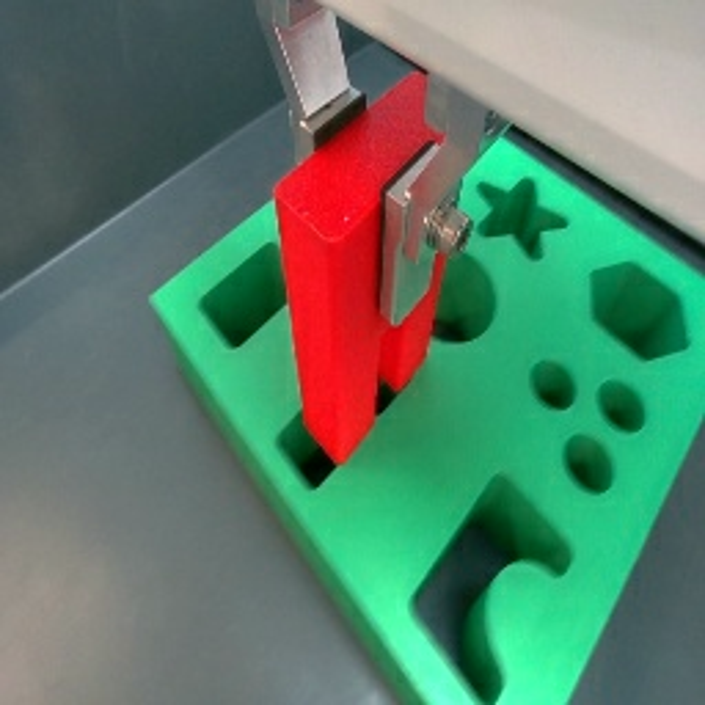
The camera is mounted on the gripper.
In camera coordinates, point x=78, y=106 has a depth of 29 centimetres.
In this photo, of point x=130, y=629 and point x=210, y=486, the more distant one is point x=210, y=486.
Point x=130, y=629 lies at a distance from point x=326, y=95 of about 20 centimetres.
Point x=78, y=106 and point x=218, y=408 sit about 20 centimetres from each other.
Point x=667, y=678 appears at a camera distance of 20 centimetres.
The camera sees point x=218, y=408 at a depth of 21 centimetres.
